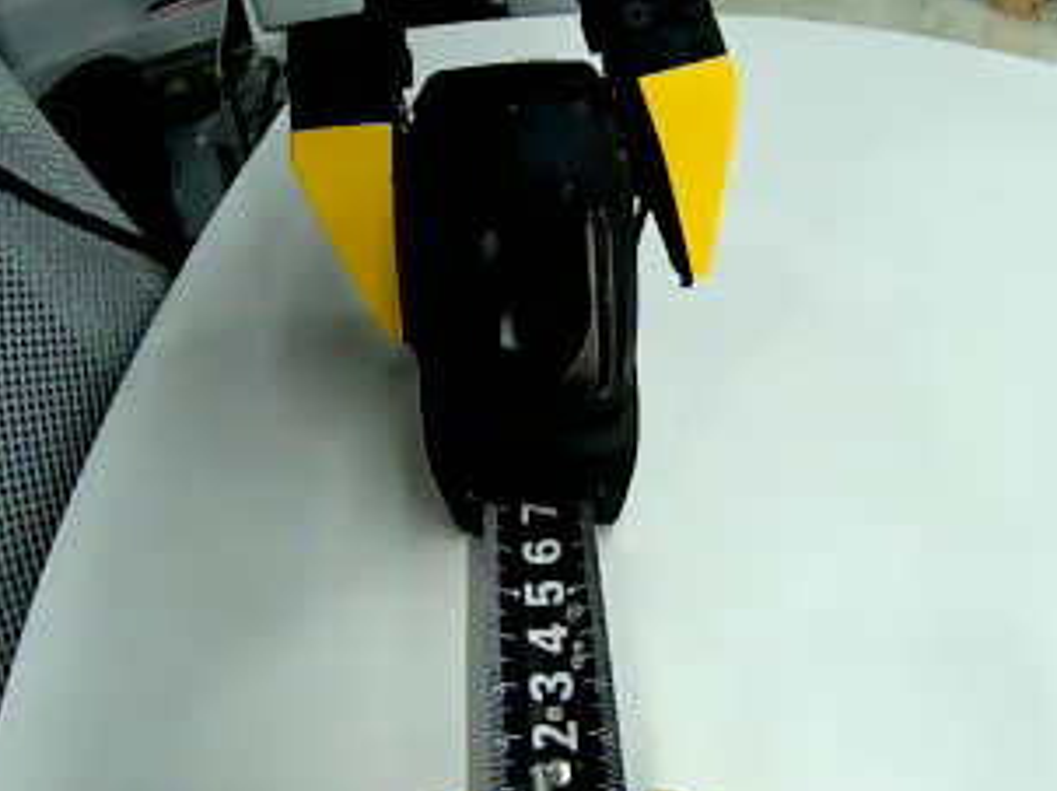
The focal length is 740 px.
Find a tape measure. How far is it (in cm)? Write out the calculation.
Location: (551, 708)
Edge pixels: (492, 685), (611, 682)
Apparent span = √((611 − 492)² + (685 − 682)²) = 119 px
Actual span ≈ 2.2 cm
Distance from the camera = focal length × actual span ÷ apparent span = 740 × 2.2 ÷ 119 = 13.7 cm
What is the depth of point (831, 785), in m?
0.128
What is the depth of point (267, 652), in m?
0.150
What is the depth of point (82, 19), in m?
1.048
